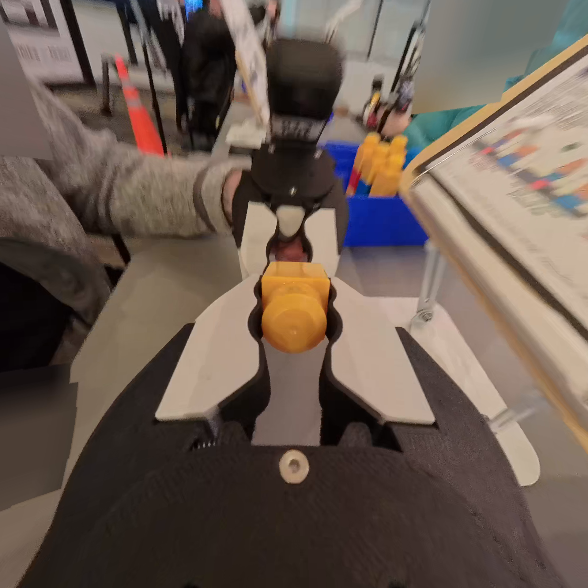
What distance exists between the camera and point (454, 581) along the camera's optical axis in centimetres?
3.8

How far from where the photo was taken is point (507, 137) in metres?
0.206

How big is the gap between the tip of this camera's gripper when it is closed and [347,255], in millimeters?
308

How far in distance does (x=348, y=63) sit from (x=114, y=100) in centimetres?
349.9

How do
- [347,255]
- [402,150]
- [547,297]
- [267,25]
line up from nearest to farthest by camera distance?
[547,297] → [347,255] → [402,150] → [267,25]

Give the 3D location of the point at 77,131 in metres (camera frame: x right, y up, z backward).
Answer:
(-0.275, 0.206, -0.313)

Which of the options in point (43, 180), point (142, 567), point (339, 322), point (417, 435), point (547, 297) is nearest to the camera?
point (142, 567)

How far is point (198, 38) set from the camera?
1.573 m

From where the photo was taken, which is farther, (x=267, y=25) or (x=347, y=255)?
(x=267, y=25)

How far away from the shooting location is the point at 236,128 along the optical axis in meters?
1.178

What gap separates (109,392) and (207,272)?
186 millimetres

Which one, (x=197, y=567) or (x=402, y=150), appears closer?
(x=197, y=567)

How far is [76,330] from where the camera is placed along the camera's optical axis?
322 millimetres

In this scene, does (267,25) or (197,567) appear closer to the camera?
(197,567)

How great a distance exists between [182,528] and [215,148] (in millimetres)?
1197

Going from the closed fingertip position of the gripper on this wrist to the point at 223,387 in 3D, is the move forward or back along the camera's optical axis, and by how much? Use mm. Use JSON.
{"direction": "back", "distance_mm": 75}

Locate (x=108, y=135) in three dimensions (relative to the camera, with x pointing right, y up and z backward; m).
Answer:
(-0.264, 0.226, -0.352)

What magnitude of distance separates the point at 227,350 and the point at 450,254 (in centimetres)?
18.3

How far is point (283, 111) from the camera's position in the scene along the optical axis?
16.6cm

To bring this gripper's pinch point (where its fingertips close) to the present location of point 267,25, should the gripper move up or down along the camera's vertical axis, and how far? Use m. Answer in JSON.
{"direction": "up", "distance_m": 1.660}

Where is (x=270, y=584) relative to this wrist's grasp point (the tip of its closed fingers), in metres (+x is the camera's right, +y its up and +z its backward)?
(-0.004, -0.051, 0.108)

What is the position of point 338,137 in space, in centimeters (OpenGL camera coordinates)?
(22.8, 80.1, -126.1)

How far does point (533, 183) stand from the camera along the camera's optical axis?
17.3cm

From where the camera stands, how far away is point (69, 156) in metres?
0.309

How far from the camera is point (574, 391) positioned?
100mm

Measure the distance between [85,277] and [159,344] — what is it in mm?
139

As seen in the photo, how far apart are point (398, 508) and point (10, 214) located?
396 mm
